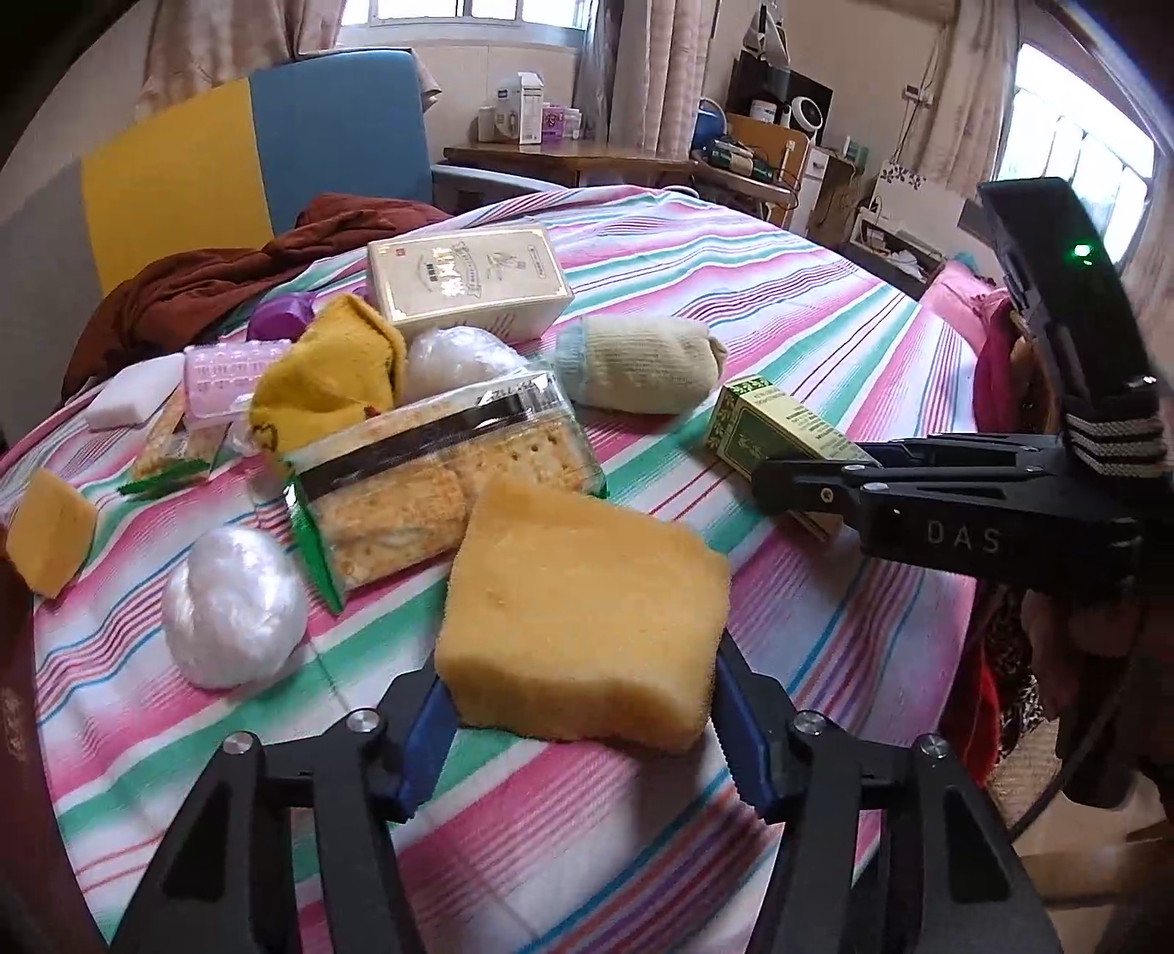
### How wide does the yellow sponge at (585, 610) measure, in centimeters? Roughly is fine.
Somewhere near 7cm.

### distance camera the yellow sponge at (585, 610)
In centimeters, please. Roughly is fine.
Close to 11cm.

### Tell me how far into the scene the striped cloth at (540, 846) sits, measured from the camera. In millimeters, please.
I'd estimate 92mm.

